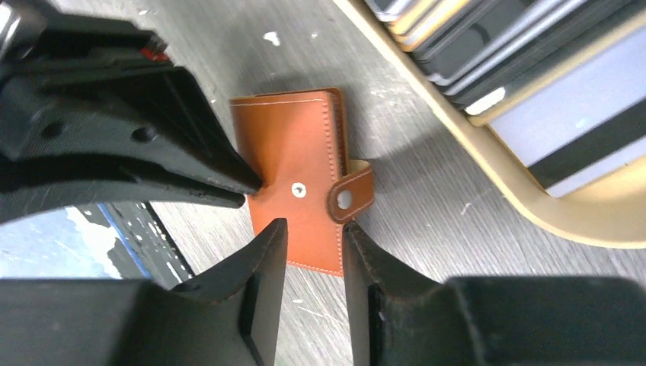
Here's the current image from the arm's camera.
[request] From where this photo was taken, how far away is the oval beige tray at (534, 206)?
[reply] Somewhere near 0.124 m.
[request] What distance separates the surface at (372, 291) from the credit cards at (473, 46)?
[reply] Somewhere around 0.105 m.
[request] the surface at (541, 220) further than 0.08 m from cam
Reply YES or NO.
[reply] YES.
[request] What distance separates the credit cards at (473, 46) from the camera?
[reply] Depth: 0.125 m.
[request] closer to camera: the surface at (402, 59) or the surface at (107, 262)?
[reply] The surface at (402, 59) is the nearer one.
